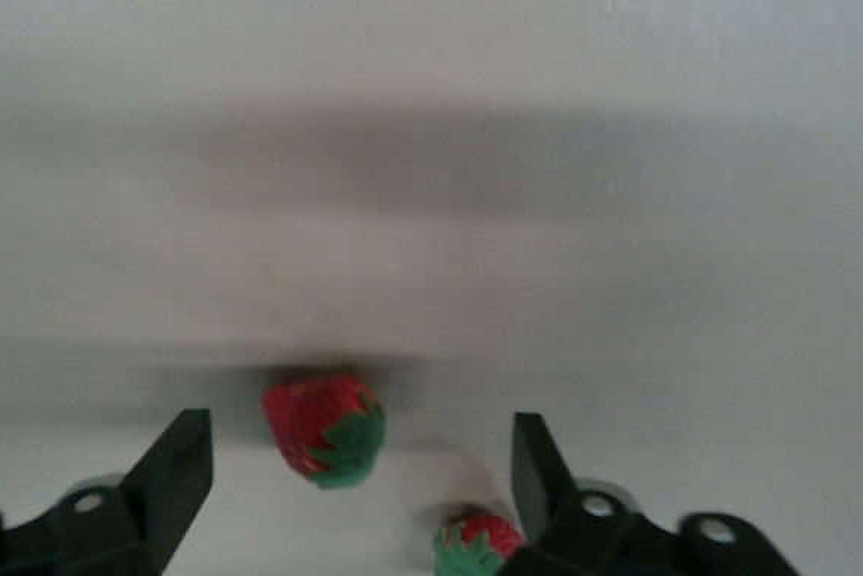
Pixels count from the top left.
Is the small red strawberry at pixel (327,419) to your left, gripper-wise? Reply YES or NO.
YES.
